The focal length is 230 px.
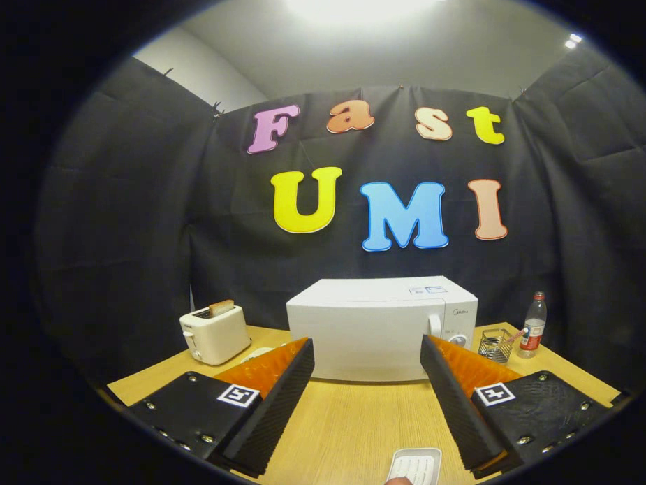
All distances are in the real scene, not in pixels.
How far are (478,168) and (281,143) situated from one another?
89.3 centimetres

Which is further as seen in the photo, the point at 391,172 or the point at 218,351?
the point at 391,172

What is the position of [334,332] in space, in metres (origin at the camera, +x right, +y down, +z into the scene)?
(0.017, 0.203, 0.421)

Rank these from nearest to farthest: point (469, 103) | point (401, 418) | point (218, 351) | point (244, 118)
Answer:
point (401, 418)
point (218, 351)
point (469, 103)
point (244, 118)

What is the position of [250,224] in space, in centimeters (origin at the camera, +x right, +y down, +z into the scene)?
(-31.3, -8.7, 94.4)

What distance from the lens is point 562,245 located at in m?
0.481

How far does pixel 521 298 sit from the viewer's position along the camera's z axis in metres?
0.643

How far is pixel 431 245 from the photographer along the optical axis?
2.602 feet

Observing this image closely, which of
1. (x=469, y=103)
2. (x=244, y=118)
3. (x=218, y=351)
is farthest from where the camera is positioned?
(x=244, y=118)

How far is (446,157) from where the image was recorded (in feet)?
2.586

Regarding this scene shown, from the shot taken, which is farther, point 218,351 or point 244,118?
point 244,118

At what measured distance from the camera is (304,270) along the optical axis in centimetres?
89.8

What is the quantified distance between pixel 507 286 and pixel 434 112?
96.0cm

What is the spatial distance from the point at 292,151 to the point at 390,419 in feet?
3.630

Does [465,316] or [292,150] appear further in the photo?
[292,150]

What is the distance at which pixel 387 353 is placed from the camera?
396mm

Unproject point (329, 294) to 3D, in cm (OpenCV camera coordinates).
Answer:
(1.1, 13.0, 49.0)

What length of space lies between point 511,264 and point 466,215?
30.4 centimetres

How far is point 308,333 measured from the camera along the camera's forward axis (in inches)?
17.12

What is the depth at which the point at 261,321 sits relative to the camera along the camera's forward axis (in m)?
0.909

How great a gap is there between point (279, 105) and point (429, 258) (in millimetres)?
1153

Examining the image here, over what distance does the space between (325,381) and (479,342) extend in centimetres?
44.9

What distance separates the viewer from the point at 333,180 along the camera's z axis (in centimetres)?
90.3
